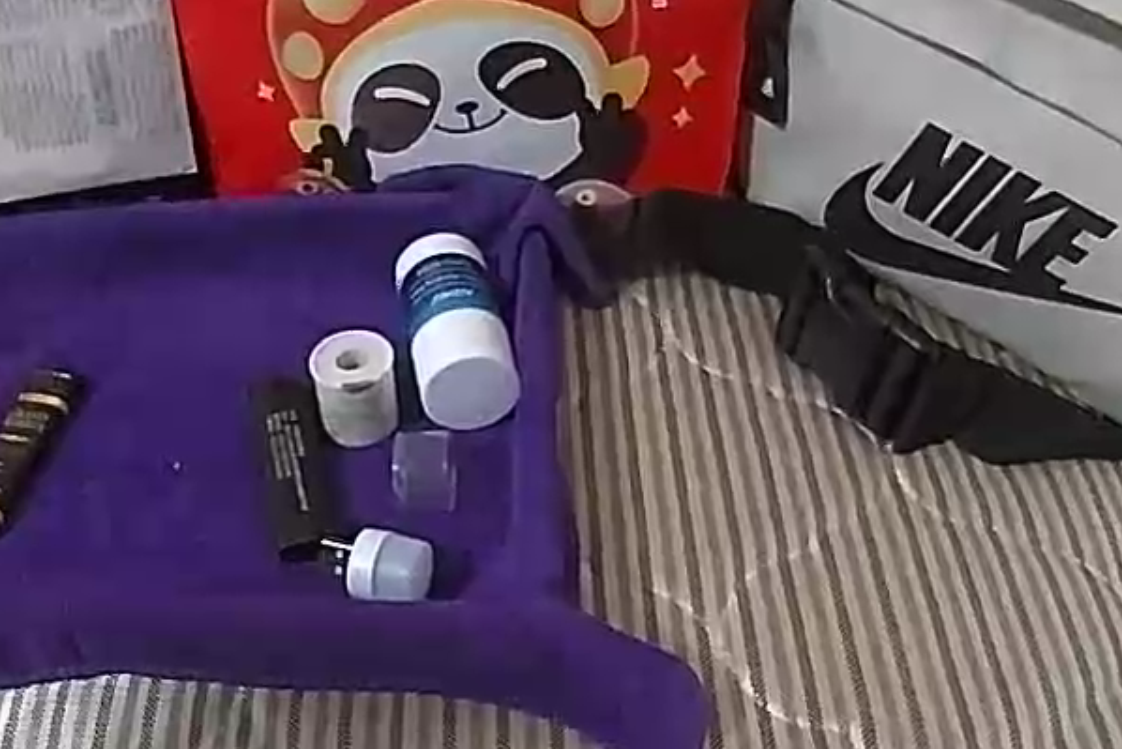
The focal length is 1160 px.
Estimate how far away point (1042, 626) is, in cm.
35.5
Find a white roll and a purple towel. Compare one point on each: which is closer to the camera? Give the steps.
White roll: pixel (351, 374), depth ≈ 39.9 cm
Purple towel: pixel (70, 280), depth ≈ 47.6 cm
Depths: 39.9 < 47.6
Closer to the camera: white roll
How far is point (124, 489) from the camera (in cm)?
40.7
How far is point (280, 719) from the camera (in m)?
0.347
